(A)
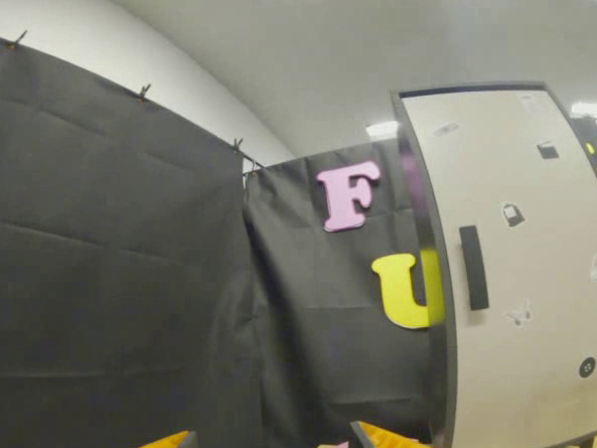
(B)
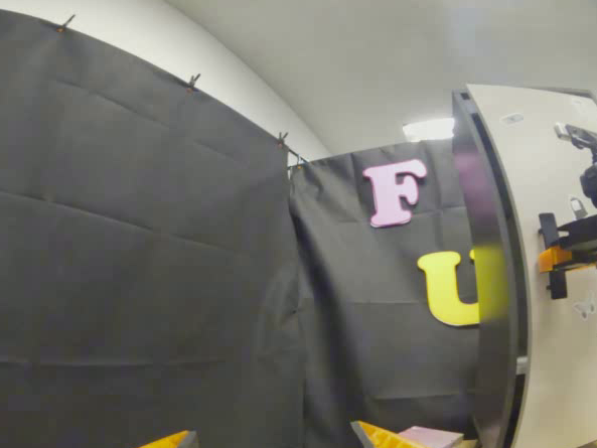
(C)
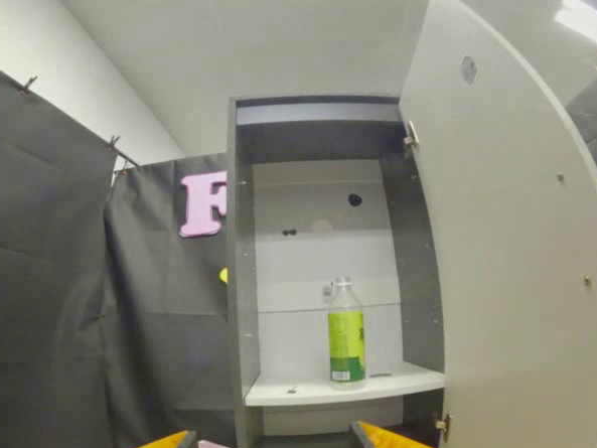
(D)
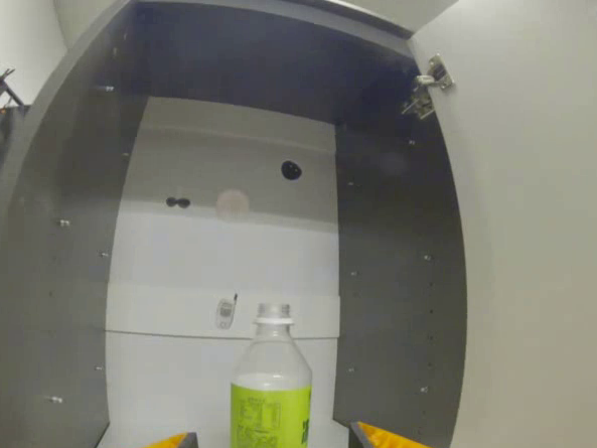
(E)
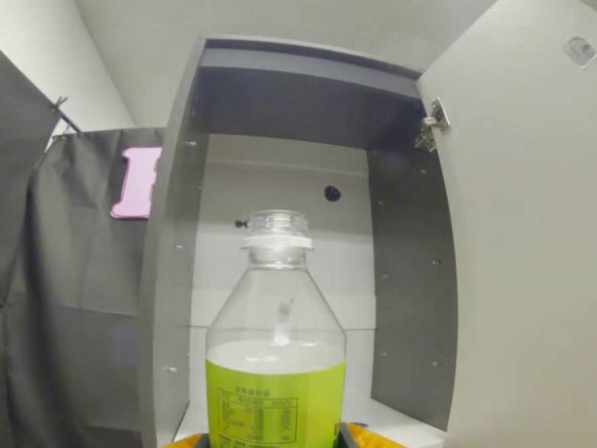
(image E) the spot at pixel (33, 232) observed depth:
76.6 centimetres
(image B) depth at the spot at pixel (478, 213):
63.4 centimetres
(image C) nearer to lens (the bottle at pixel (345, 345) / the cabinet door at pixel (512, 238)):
The cabinet door
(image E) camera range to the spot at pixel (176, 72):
206.9 centimetres
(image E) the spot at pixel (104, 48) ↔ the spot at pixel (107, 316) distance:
215.6 centimetres
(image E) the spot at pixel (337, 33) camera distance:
181.0 centimetres
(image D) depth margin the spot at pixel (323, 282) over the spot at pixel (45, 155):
32.6 centimetres
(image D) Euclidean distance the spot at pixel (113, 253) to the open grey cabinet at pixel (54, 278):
20.0 centimetres
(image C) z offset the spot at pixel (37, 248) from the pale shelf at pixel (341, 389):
30.5 centimetres
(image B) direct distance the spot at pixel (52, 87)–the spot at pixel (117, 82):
22.1 centimetres
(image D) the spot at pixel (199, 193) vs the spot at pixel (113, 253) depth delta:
7.7 centimetres
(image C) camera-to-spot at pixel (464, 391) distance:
37.4 centimetres
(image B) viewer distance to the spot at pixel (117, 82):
73.6 centimetres
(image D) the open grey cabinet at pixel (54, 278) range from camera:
19.3 centimetres
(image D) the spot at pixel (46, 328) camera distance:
17.2 centimetres
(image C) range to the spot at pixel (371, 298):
74.0 centimetres
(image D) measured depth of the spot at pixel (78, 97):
19.0 centimetres
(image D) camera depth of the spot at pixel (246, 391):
18.7 centimetres
